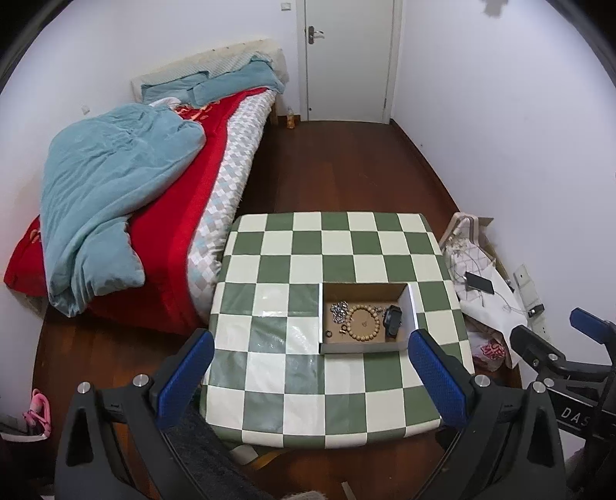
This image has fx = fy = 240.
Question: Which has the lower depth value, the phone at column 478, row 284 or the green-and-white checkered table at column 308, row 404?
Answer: the green-and-white checkered table

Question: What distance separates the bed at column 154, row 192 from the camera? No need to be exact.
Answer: 617 millimetres

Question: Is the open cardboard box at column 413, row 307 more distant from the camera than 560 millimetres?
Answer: no

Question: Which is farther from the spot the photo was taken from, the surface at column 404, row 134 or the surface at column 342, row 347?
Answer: the surface at column 404, row 134

